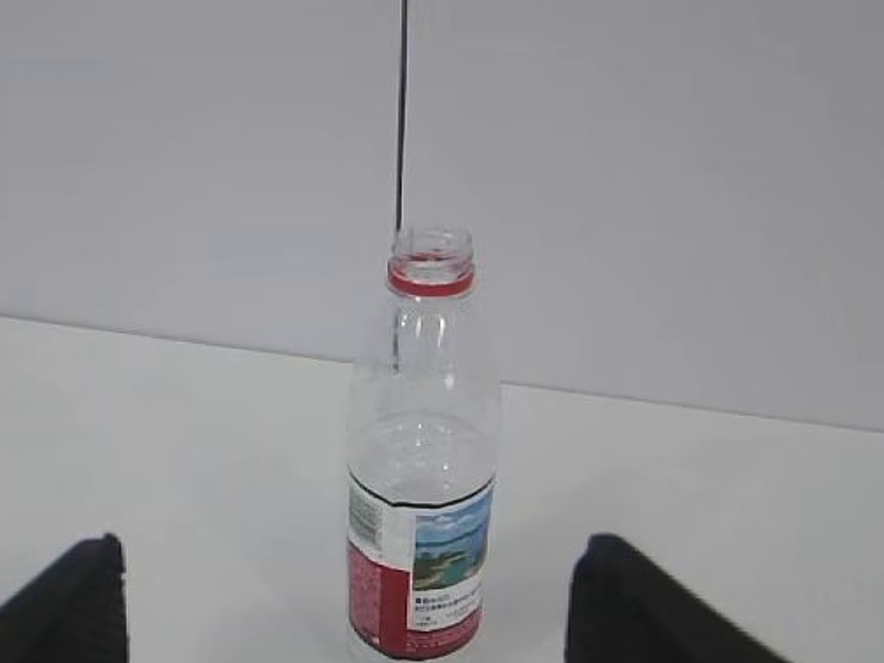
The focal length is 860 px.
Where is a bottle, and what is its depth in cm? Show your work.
Location: (425, 393)
Edges: (347, 460), (494, 469)
Span in the image = √((494 - 347)² + (469 - 460)²) = 147 px
Physical span ≈ 5.8 cm
Distance from the camera = focal length · physical span / span in the image = 860 · 5.8 / 147 = 33.9 cm
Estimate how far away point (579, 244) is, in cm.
56.8
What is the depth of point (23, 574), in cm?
47.4
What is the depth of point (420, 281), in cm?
30.0
